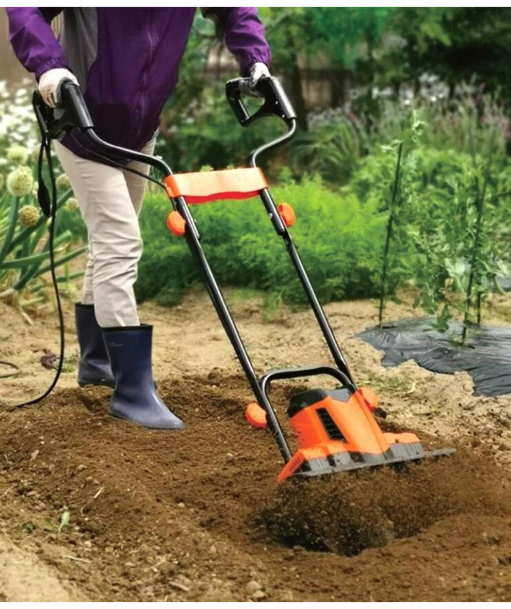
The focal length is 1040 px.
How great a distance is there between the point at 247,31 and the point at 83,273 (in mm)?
1951

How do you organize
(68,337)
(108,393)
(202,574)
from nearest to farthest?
(202,574), (108,393), (68,337)

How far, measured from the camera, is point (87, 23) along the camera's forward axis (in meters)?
3.23

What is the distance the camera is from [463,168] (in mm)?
5262

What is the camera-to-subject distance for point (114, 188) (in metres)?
3.35

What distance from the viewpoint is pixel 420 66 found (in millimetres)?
10055

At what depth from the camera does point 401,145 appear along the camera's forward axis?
425 centimetres

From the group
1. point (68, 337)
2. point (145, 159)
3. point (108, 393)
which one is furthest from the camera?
point (68, 337)

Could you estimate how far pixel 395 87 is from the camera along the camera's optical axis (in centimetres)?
984

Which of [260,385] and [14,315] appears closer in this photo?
[260,385]

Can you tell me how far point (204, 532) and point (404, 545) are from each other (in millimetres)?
506

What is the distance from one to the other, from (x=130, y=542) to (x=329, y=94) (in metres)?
8.14

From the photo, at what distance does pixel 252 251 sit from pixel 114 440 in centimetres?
203

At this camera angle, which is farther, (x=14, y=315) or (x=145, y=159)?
(x=14, y=315)

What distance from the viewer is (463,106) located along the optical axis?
9.61 m

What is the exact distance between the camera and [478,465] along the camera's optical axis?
2.96 metres

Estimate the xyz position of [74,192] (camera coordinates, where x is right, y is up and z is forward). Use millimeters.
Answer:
(-601, 374, 3471)

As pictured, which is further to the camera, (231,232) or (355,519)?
(231,232)

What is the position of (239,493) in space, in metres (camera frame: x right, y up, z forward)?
(-0.04, -0.52, 2.87)

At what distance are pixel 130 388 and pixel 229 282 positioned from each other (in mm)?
2223

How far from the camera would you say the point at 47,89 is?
3.06 m

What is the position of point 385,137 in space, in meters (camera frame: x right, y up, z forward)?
(1.02, 1.32, 8.20)

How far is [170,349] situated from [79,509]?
189 cm
